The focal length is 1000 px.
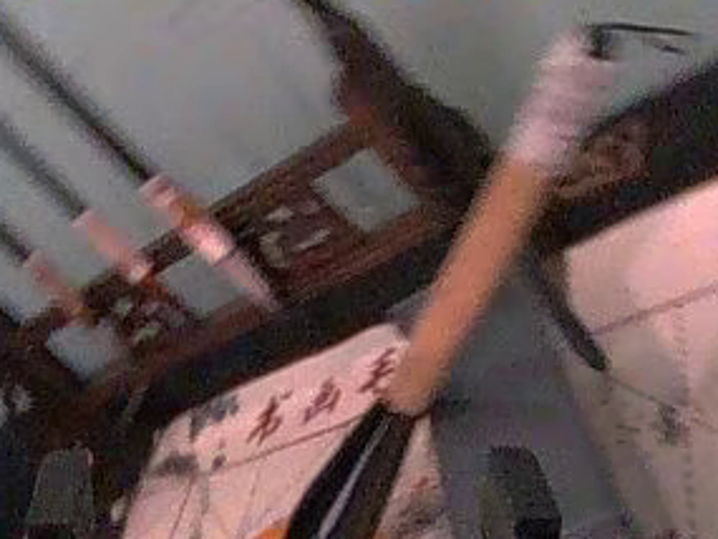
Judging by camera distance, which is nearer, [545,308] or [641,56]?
[545,308]

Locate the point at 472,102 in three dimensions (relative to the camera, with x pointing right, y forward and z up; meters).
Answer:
(0.055, 0.492, 0.083)

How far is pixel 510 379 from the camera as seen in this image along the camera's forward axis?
28.3cm

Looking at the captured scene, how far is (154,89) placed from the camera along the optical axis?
0.524m

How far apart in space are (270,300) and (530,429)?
0.178m

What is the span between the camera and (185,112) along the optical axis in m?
0.531

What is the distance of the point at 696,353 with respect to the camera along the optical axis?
33.4cm

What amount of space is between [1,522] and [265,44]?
354 mm

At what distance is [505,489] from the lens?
6.37 inches

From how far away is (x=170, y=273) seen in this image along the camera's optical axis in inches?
24.42

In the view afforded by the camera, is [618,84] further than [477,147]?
Yes

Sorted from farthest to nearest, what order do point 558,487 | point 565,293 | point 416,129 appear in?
1. point 565,293
2. point 416,129
3. point 558,487

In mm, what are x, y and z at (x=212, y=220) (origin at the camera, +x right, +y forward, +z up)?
(-61, 406, 20)

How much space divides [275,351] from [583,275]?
184 mm

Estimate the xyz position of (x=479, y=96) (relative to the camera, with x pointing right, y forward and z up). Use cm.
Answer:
(5.9, 49.1, 8.5)

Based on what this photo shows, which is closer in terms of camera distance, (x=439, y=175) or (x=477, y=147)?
(x=439, y=175)

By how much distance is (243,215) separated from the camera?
1.328ft

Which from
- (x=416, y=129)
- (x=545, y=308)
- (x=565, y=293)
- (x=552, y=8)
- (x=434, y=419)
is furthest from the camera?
(x=552, y=8)

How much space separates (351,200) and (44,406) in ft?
0.640

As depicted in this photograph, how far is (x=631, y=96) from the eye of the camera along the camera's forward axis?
1.548ft

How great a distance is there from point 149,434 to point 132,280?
0.145 meters

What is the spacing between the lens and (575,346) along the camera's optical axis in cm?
34.7

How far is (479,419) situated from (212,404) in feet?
0.911
